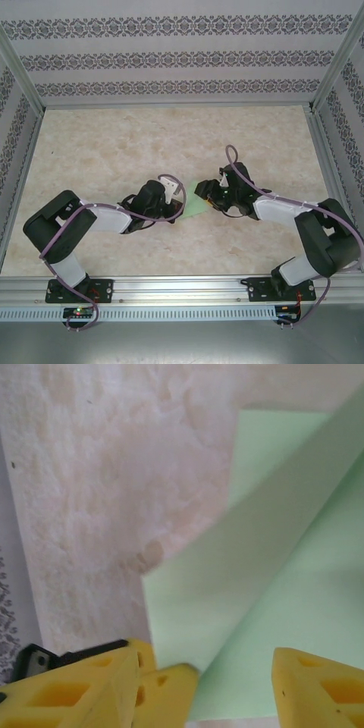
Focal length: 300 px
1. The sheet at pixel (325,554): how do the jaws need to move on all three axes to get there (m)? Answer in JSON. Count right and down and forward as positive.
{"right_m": 0.047, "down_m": -0.019, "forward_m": 0.036}
